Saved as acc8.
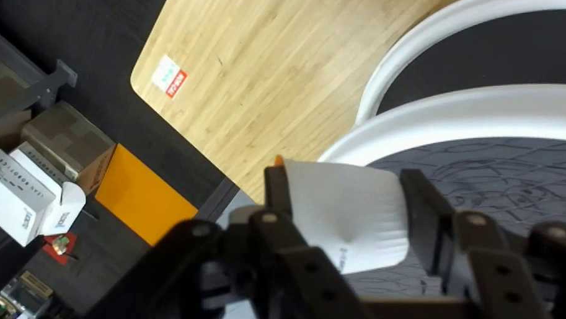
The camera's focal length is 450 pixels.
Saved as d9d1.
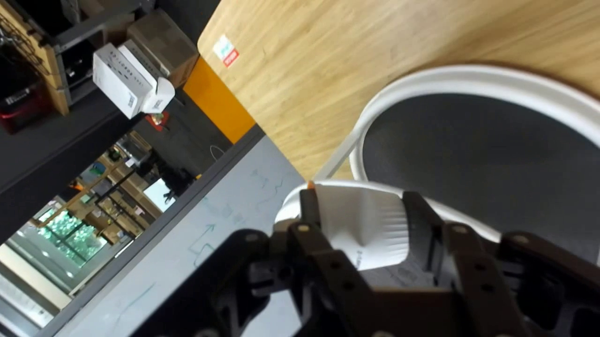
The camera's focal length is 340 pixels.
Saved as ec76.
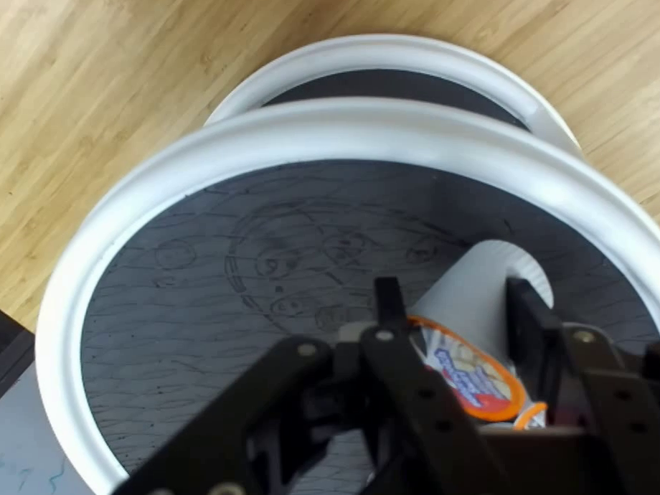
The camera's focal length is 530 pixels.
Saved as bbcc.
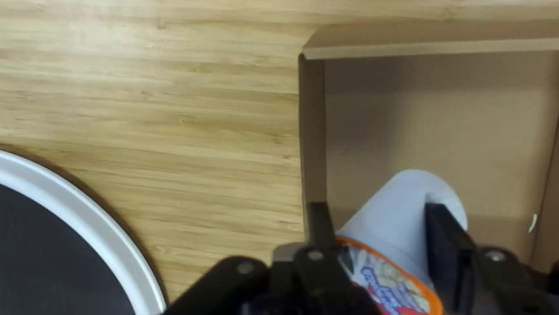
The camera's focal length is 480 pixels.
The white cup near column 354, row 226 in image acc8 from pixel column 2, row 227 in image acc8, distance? 2339 millimetres
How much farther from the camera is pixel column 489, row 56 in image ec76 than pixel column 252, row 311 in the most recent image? 205 millimetres
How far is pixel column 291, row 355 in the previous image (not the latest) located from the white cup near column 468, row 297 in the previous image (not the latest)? 71 millimetres
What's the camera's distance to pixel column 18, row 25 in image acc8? 1926 millimetres
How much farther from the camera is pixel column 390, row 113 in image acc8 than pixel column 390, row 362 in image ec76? 127 millimetres
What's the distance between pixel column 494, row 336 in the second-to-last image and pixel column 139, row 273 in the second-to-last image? 140 millimetres
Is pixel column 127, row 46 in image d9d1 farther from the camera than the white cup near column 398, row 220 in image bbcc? yes
